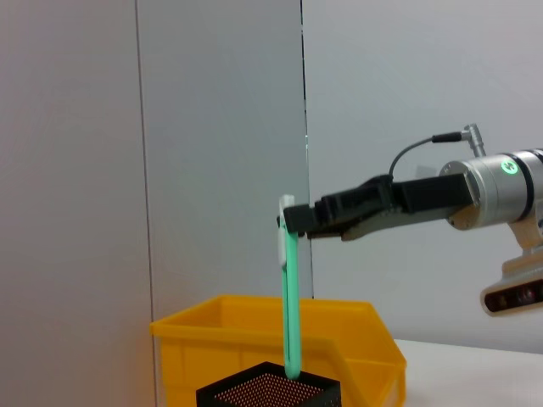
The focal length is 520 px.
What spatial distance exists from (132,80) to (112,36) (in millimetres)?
45

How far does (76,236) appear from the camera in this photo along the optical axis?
18.49 inches

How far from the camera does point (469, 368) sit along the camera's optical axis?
672mm

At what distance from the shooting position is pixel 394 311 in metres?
0.835

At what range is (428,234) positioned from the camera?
807 mm

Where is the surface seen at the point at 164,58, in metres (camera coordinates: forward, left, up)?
(0.579, 0.113, 0.165)

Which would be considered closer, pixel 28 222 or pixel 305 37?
pixel 28 222

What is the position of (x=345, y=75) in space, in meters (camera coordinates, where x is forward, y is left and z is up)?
(0.856, -0.132, 0.215)

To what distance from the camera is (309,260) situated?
0.889 m

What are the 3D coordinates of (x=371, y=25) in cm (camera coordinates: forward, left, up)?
(83.8, -16.9, 29.1)

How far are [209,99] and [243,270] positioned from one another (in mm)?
233

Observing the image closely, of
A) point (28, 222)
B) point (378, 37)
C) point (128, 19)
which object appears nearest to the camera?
point (28, 222)

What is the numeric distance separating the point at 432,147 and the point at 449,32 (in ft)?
0.571

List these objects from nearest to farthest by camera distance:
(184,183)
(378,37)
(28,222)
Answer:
1. (28,222)
2. (184,183)
3. (378,37)

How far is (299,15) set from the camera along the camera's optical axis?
0.882 metres

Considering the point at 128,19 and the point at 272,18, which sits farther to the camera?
the point at 272,18

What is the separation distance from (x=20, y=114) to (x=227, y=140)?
0.984ft

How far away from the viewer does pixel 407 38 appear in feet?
2.666

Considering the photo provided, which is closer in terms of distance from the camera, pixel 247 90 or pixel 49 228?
pixel 49 228

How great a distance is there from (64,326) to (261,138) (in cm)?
40.5

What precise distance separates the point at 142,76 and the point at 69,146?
0.127 metres

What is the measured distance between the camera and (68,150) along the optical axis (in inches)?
18.26

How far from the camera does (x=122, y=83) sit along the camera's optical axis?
1.717 ft
